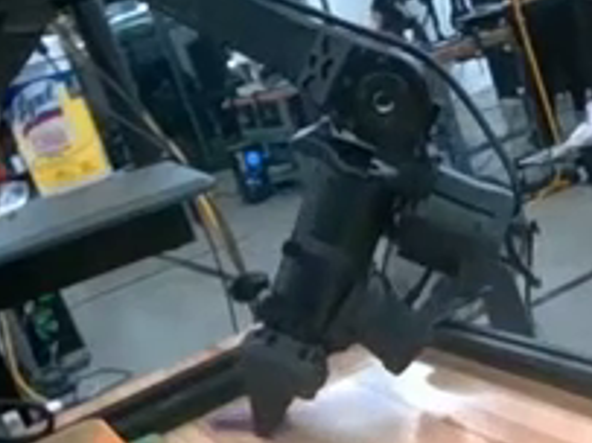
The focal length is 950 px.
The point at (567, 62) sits 442.2 centimeters from the camera.
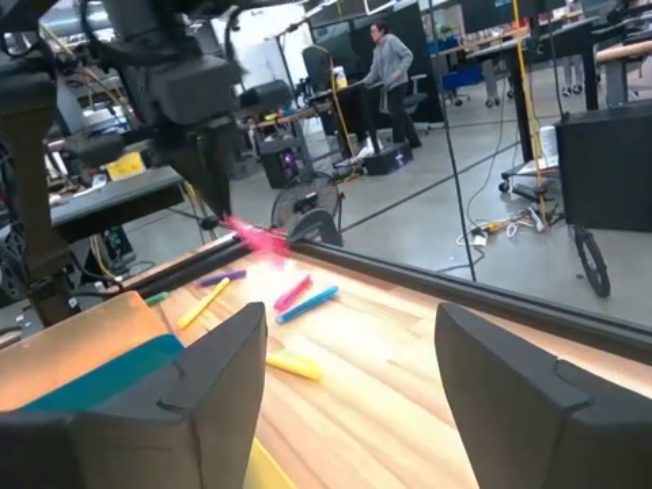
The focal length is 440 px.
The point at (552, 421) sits 6.4 centimeters from the camera.
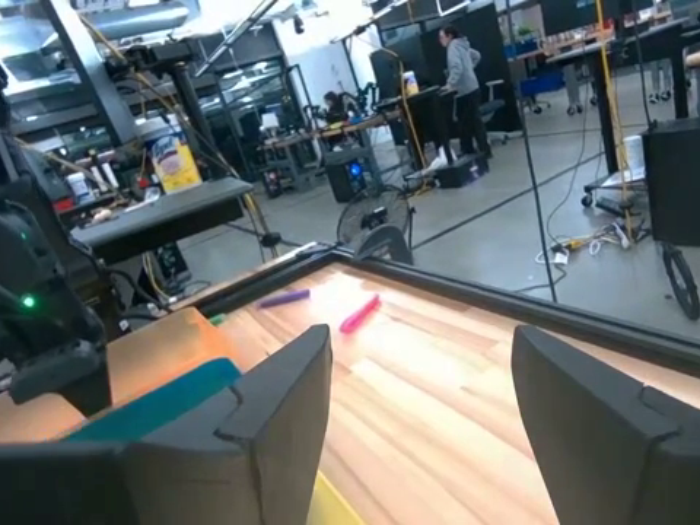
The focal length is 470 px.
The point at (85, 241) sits 96.4 centimeters from the camera.
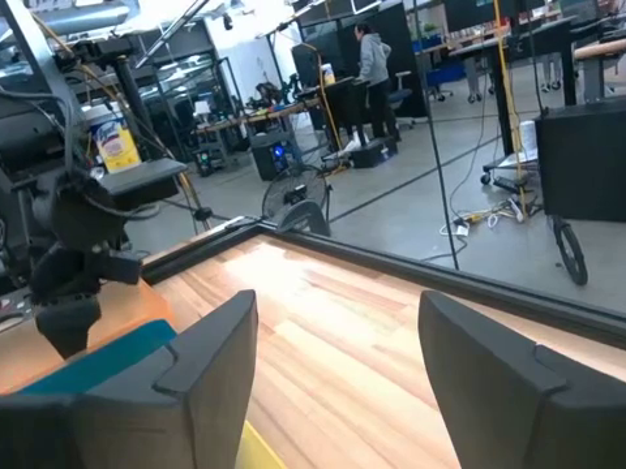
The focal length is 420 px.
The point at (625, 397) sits 5.8 centimeters from the camera.
